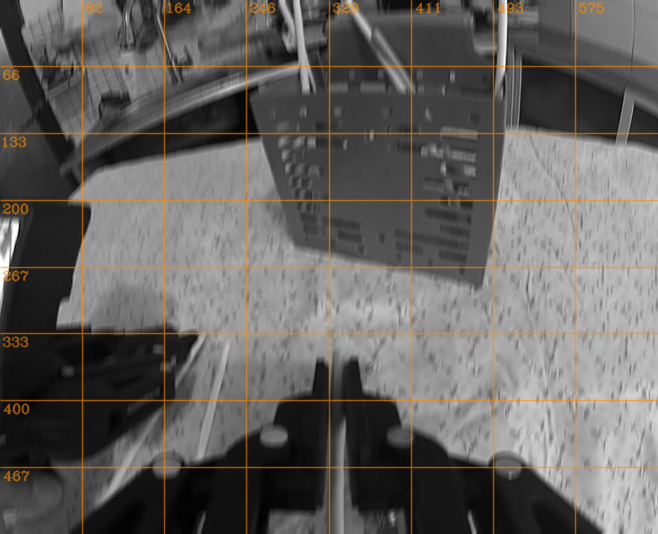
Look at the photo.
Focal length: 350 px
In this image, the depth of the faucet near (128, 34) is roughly 30.2 in.
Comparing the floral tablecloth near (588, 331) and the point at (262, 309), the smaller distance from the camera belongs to the floral tablecloth near (588, 331).
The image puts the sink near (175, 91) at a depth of 37.3 in.
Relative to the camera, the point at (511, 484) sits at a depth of 2.2 in.
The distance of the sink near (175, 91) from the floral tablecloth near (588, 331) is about 46.8 in.
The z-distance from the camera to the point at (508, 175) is 12.0 in.
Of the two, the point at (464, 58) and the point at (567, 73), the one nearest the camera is the point at (464, 58).
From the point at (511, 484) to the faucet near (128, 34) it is 49.0 in.
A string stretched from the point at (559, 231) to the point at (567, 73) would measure 40.6 in.
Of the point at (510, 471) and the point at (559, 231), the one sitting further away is the point at (559, 231).
